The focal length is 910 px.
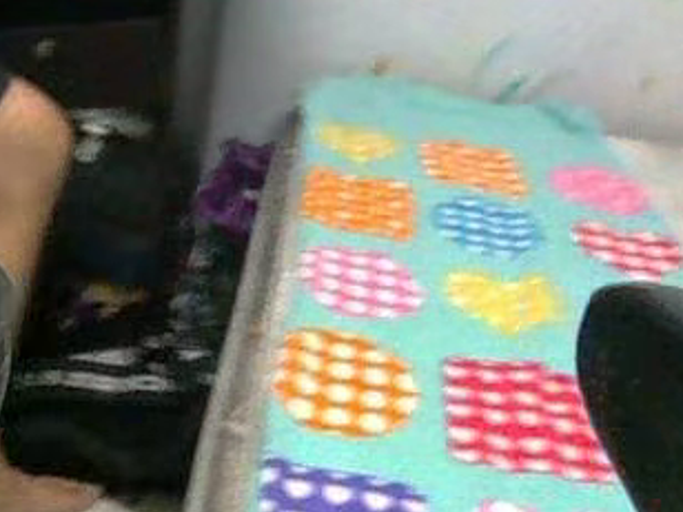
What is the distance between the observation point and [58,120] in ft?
2.839

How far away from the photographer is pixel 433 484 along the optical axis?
0.649 meters

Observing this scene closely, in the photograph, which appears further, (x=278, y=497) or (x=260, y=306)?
(x=260, y=306)

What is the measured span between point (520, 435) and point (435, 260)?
0.259 m

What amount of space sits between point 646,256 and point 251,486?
1.998ft

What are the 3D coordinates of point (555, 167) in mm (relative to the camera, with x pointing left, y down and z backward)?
(-277, -116, -1224)

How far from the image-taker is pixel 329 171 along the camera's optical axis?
42.04 inches

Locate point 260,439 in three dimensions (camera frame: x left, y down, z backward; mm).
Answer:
(59, 132, -651)

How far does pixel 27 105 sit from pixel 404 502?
506 millimetres

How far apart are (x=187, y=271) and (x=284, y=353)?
0.408 metres

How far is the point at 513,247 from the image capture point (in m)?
0.997

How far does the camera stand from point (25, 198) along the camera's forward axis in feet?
2.790

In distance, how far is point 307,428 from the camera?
0.672 metres

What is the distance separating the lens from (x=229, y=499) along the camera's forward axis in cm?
61.5

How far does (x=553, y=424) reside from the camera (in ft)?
2.423

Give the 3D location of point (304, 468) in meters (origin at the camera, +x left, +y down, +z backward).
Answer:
(0.026, 0.148, -0.633)

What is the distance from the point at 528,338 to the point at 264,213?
37.7cm

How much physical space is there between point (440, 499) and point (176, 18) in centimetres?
63.2

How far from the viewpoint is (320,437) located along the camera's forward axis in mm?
665

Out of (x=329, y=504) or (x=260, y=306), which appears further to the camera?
(x=260, y=306)
